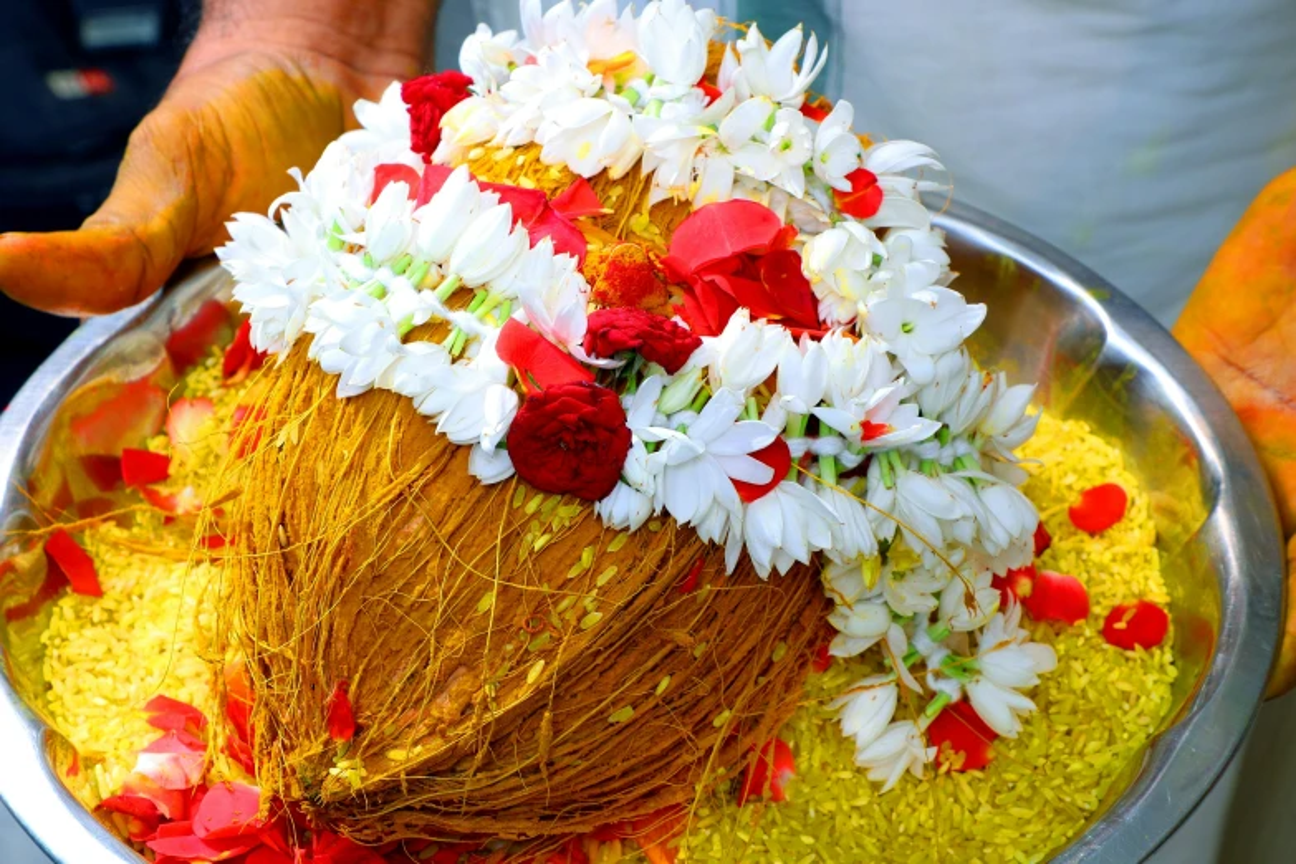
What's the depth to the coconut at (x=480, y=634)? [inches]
About 17.0 inches.
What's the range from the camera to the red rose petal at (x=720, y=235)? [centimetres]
It's 44.6 centimetres away.
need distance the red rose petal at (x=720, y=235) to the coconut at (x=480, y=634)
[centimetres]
Somewhere around 10.4 centimetres.
